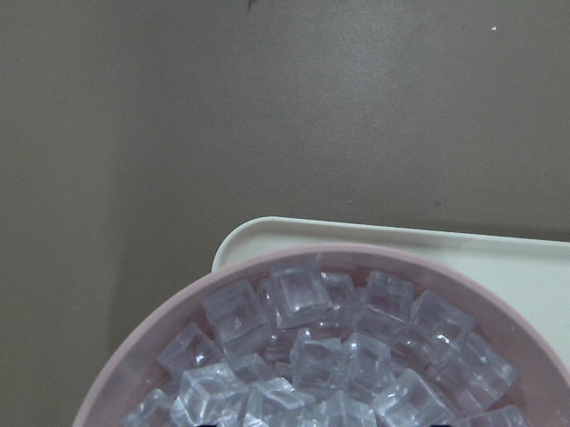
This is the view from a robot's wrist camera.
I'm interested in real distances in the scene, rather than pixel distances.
Could you work out the distance between the spot at (69, 56) and the spot at (489, 181)? -> ~27.9 cm
Between the spot at (69, 56) and the spot at (472, 351), which is further from where the shot was taken? -> The spot at (69, 56)
Find the real distance, not the image one, between the spot at (4, 176) and the spot at (502, 391). -> ~29.7 cm
Say which is more distant from the camera: the spot at (403, 358) or the spot at (4, 176). -> The spot at (4, 176)
Less than 10 cm between the lens and the spot at (489, 181)? -> No
Would you say the spot at (502, 391) sits under 40 cm away from the camera? -> Yes
How much distance separates the camera from the spot at (137, 310)? -> ~24.8 cm
Determine the distance from the spot at (403, 358) to the spot at (137, 310). -> ~15.6 cm
